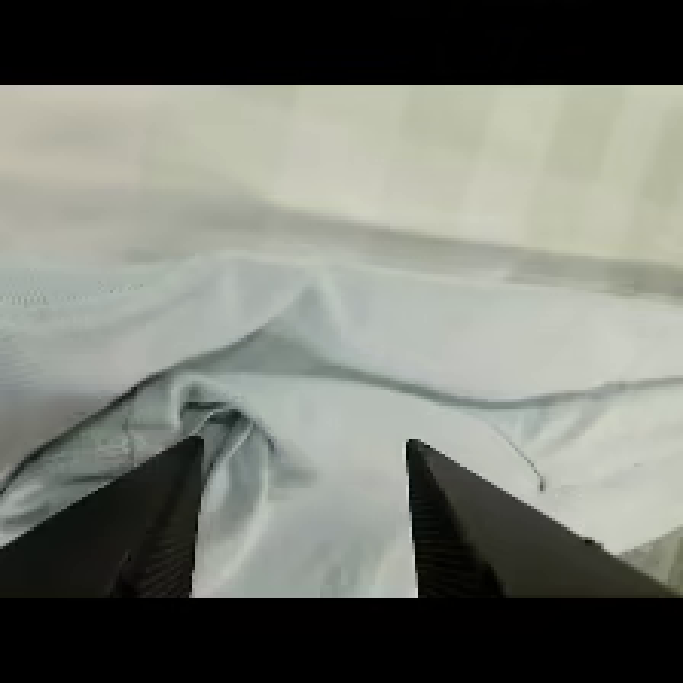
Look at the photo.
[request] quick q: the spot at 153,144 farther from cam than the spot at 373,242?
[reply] no
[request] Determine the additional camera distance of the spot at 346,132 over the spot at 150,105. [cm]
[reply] roughly 3.8cm
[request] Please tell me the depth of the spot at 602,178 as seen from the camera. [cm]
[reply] roughly 29.3cm
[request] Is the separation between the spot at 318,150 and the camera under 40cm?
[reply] yes
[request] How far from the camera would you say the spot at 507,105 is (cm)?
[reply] roughly 24.1cm
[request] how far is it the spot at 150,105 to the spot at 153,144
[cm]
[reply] roughly 0.9cm
